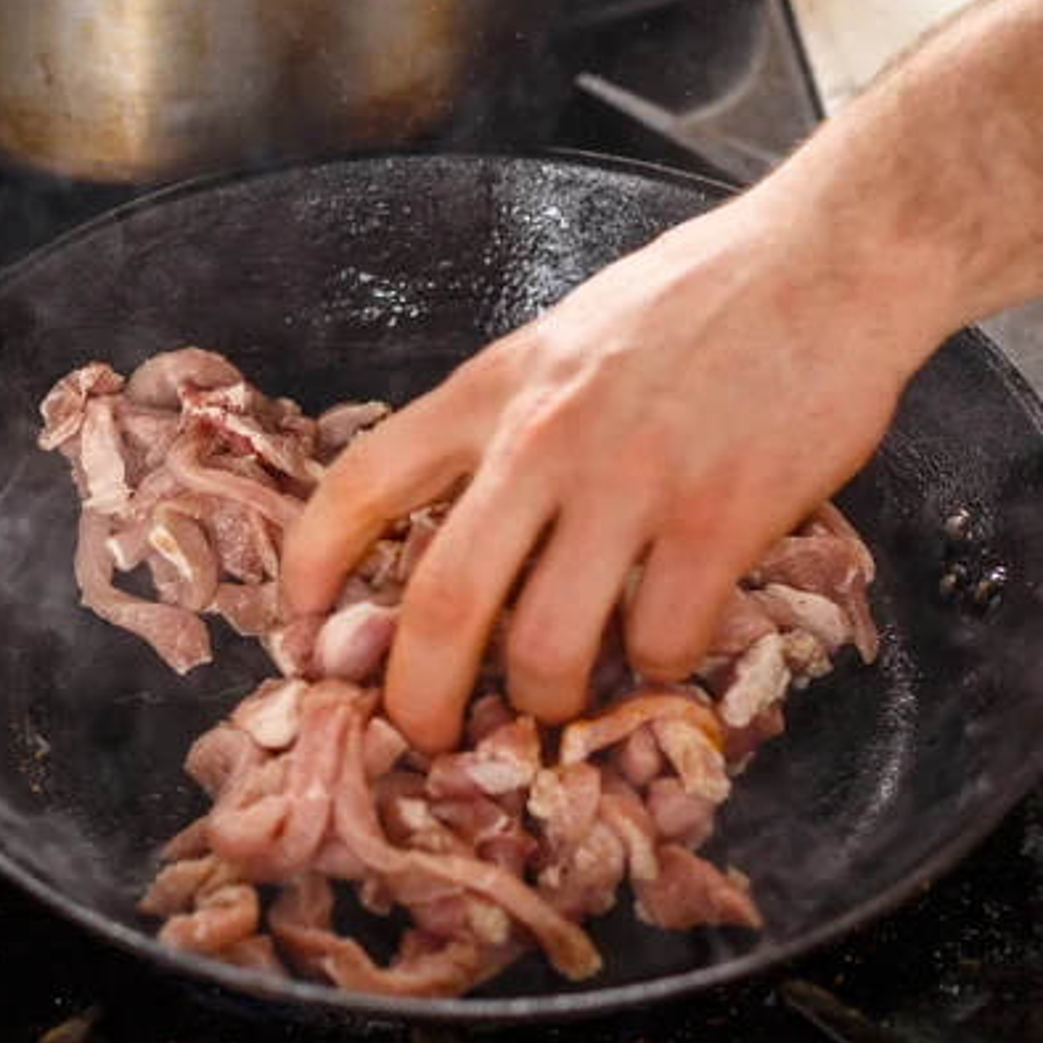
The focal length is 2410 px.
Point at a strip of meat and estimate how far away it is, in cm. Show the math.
Pixel: (451, 874)
Edges: (337, 803), (596, 964)
Size in pixels = √((596 - 337)² + (964 - 803)²) = 305 px
Actual size ≈ 8.1 cm
Distance = focal length · actual size / size in pixels = 2410 · 8.1 / 305 = 64.0 cm
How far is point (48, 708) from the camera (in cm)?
70.8
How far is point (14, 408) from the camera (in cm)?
75.1
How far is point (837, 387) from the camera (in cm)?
61.4
